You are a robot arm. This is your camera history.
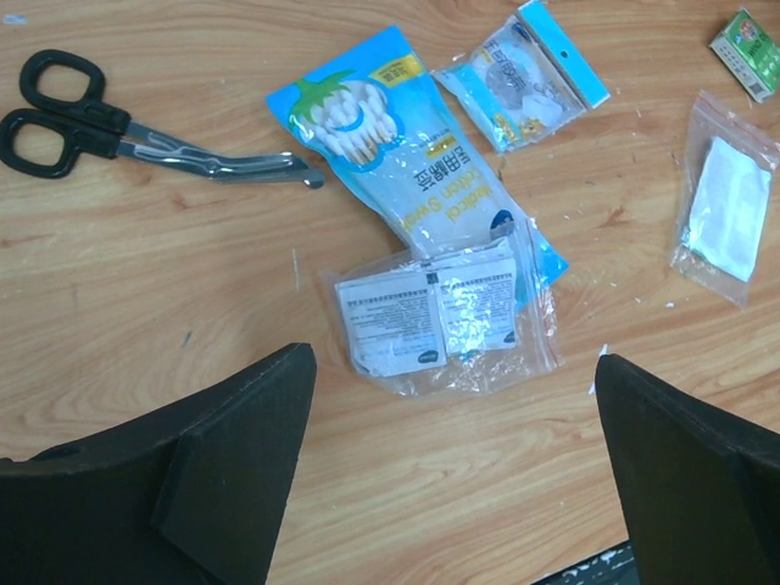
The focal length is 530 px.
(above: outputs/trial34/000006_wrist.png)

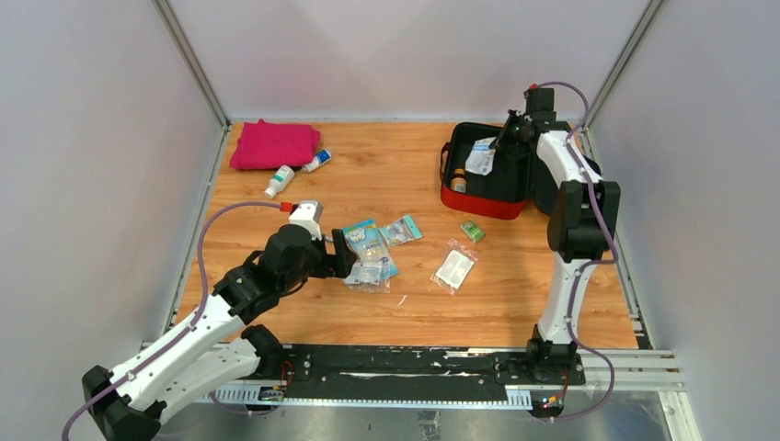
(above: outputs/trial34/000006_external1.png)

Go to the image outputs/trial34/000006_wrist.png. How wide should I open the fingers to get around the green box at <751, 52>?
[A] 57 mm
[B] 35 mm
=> B
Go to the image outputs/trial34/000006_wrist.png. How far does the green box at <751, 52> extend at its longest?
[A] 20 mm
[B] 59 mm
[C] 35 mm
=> B
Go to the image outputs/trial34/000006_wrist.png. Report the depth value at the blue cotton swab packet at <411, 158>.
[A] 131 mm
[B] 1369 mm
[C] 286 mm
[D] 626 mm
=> C
